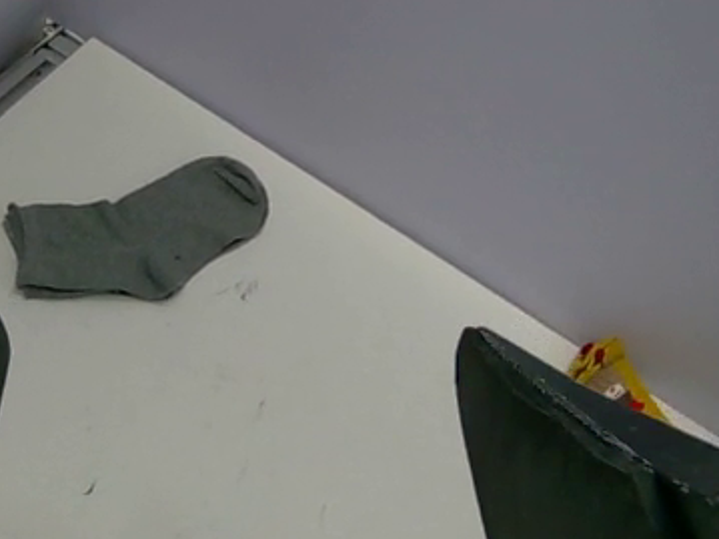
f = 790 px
| point (411, 415) camera range | 65 centimeters |
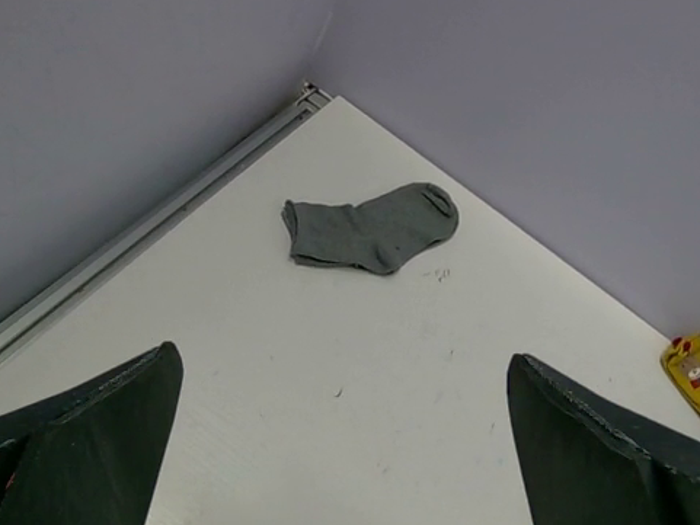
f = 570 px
| point (363, 246) camera range | 62 centimeters |
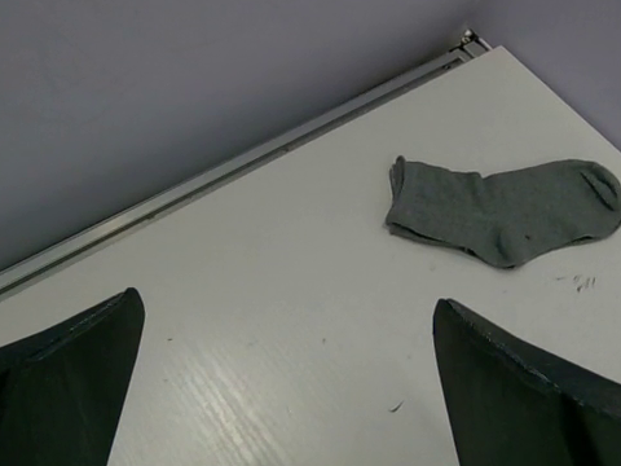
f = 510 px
| point (492, 317) camera range | 41 centimeters |
